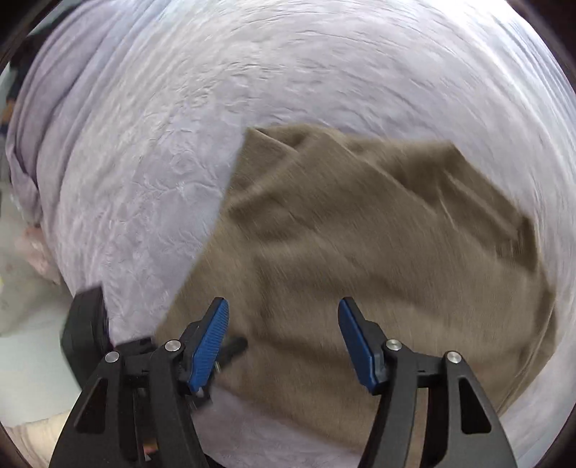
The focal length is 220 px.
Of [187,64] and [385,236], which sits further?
[187,64]

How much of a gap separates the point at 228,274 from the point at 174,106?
0.220 meters

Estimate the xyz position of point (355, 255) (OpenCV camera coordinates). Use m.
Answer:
(0.055, 0.008, 0.163)

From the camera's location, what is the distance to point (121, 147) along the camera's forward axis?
0.826 ft

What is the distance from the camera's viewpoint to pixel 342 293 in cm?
16.6

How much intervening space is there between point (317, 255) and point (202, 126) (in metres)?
0.179

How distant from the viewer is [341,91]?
162 mm

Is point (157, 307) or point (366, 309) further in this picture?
point (157, 307)

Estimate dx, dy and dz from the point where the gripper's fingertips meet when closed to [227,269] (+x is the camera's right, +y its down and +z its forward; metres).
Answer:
(-0.050, -0.015, 0.062)

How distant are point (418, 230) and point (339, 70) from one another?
0.165m

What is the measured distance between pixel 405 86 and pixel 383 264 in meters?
0.166

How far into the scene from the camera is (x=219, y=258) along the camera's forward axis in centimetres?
19.4

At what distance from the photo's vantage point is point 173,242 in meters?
0.215

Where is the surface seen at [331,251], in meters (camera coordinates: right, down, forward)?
(0.036, 0.005, 0.166)

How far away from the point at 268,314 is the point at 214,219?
0.329 feet

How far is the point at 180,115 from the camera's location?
0.698 feet

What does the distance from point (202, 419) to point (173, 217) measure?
0.845 ft

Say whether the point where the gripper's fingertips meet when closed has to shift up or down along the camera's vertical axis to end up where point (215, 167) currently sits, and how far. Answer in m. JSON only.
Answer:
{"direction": "up", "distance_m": 0.111}

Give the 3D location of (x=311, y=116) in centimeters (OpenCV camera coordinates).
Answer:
(2.5, -11.3, 17.3)

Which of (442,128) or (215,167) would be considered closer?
(442,128)

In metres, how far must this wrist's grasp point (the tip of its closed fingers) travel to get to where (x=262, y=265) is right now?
0.060

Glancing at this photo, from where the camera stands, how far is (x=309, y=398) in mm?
166

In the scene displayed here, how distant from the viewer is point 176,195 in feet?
0.702

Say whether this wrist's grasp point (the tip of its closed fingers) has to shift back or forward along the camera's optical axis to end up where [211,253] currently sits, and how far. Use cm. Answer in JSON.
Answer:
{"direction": "forward", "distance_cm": 6.8}

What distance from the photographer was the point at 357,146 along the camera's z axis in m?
0.163
